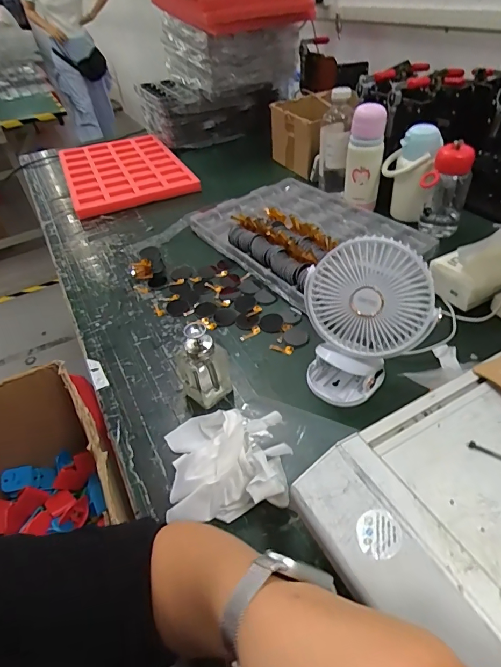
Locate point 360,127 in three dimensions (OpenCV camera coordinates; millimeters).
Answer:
(227, -427, 851)

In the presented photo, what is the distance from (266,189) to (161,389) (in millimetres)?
653

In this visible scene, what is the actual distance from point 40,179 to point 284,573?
5.522 ft

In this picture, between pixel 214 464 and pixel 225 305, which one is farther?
pixel 225 305

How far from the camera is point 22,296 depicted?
2.548 m

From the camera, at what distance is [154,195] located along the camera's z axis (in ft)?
3.758

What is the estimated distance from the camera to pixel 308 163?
3.797 ft

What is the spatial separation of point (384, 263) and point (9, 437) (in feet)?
1.896

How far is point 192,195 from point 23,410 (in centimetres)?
79.3

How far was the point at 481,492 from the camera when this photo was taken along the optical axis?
30.2 centimetres

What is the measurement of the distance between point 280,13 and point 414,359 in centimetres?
119.3

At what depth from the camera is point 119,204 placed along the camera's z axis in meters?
1.114

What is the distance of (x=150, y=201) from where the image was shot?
1150 millimetres

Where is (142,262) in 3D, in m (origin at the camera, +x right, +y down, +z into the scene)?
(-0.218, -0.144, 0.831)

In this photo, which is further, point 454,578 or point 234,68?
point 234,68

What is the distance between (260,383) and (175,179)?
83.3cm

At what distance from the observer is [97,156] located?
1.456 meters

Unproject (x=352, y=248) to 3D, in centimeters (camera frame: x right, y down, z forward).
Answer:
(12.2, -10.2, 49.5)

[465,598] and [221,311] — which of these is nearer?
[465,598]

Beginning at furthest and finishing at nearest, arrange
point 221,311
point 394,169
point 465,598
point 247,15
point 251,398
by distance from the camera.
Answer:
point 247,15 > point 394,169 > point 221,311 > point 251,398 > point 465,598

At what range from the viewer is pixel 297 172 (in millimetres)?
1215

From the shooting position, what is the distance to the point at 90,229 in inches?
43.77

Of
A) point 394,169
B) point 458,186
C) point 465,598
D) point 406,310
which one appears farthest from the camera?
point 394,169
